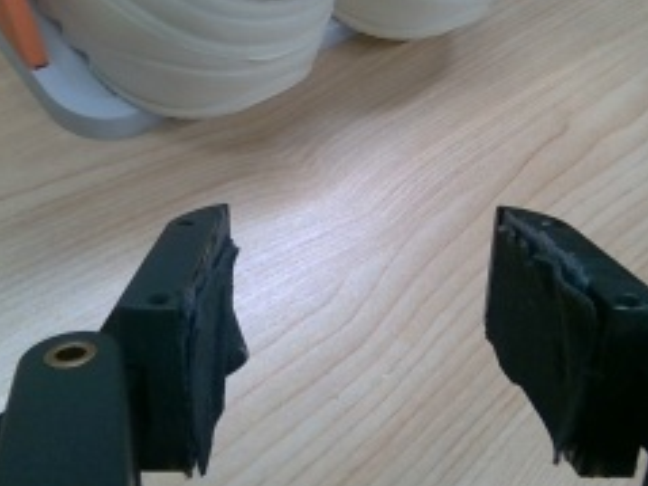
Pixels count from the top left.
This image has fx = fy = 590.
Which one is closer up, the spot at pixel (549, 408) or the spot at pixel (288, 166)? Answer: spot at pixel (549, 408)
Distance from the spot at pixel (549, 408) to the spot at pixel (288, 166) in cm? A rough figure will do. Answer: 16
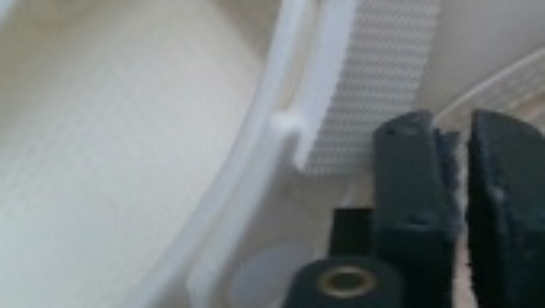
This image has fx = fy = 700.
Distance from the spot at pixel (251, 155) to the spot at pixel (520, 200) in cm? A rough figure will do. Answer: 3
